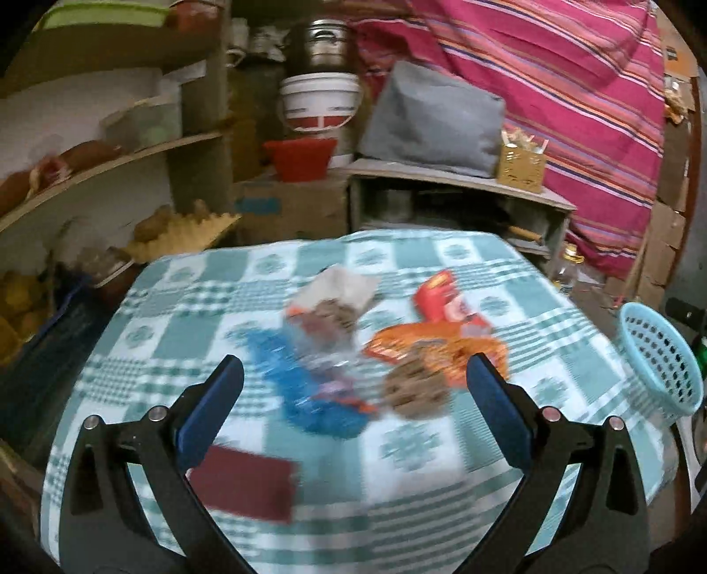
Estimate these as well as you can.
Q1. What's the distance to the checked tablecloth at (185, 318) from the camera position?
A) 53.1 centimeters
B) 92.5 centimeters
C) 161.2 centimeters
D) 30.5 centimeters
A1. D) 30.5 centimeters

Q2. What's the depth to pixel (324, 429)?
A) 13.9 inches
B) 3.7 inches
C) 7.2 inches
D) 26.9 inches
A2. C) 7.2 inches

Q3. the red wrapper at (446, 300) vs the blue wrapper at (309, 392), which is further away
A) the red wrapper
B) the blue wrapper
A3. A) the red wrapper

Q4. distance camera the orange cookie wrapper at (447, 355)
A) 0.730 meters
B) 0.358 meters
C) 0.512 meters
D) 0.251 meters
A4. D) 0.251 meters

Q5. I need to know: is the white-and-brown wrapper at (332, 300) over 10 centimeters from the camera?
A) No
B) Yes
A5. B) Yes

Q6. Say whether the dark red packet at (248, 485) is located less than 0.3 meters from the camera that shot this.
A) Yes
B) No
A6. A) Yes

